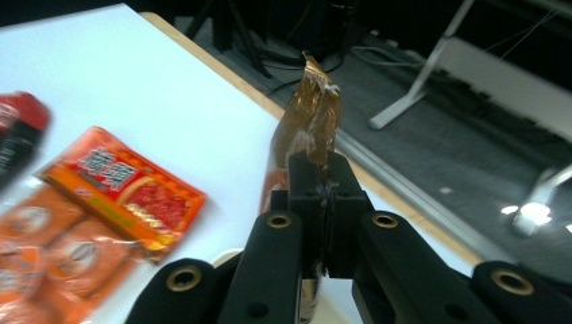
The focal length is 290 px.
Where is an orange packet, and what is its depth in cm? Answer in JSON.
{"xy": [131, 193], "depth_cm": 33.2}
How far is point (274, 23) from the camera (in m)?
1.515
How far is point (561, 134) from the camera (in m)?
1.217
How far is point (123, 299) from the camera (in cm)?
27.5
